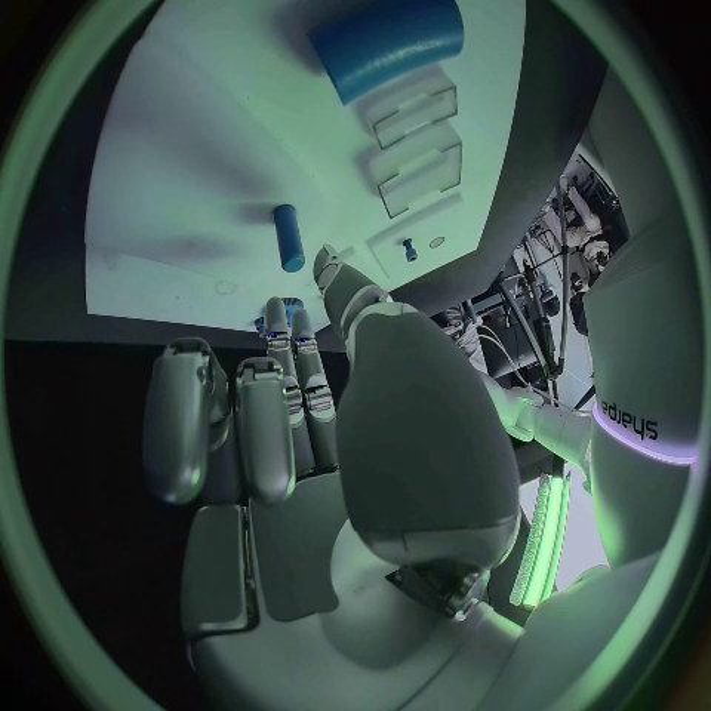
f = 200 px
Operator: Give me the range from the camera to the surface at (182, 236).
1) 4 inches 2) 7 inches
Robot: 1
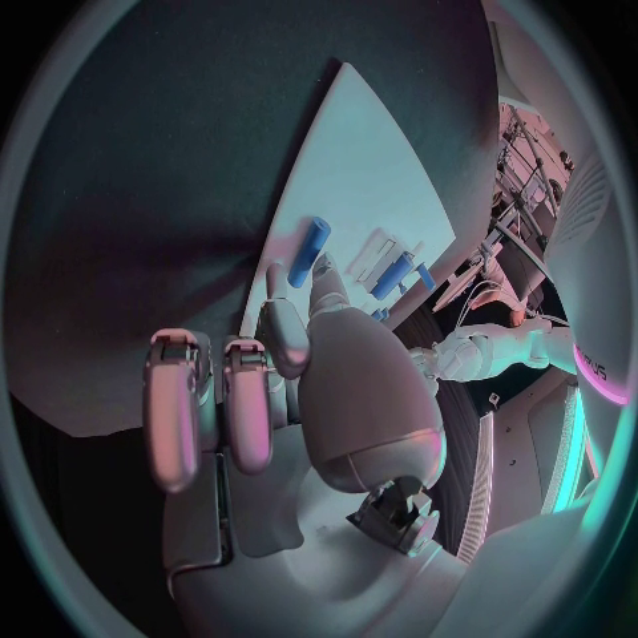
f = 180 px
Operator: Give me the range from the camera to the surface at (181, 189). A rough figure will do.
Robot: 3 inches
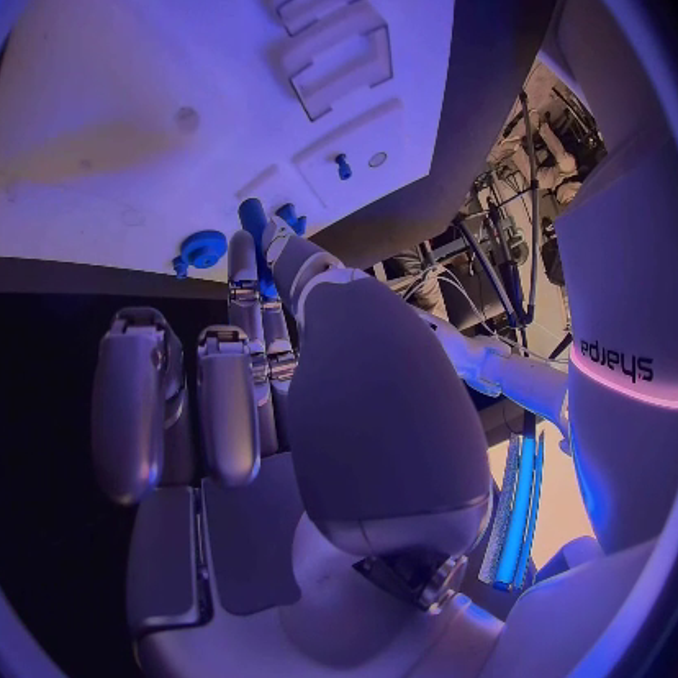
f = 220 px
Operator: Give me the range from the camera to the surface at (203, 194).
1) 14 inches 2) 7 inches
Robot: 2
